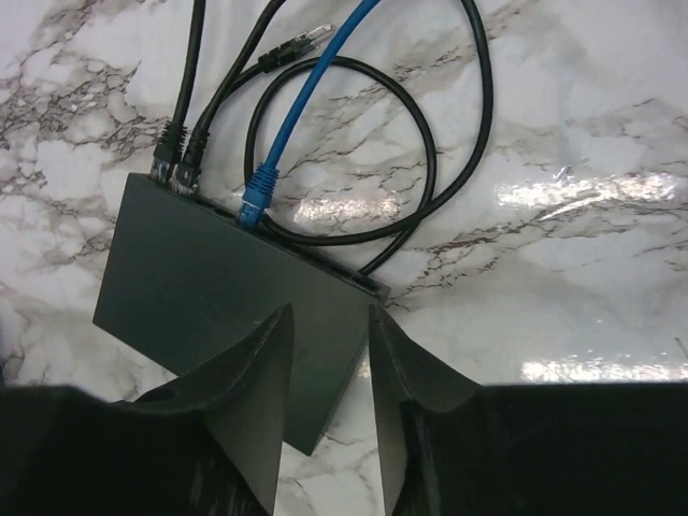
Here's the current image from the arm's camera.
Q: Which is the more distant of the point at (435, 384) and the blue plug at pixel (255, 198)?
A: The blue plug at pixel (255, 198).
Q: how far away is the point at (472, 201) from the camera in this shot
[cm] No need to be exact. Spell it out.
A: Twenty-two centimetres.
Q: Seen from the camera, which is farther off, the point at (161, 264) or the point at (634, 119)?
A: The point at (161, 264).
Q: How far is the point at (472, 201) from the blue plug at pixel (255, 198)? [cm] No need to be exact. Spell it out.
A: Eleven centimetres.
Q: How far do you reckon the point at (435, 384) is from the point at (241, 271)? [cm] No need to be exact. Spell it out.
A: Sixteen centimetres.
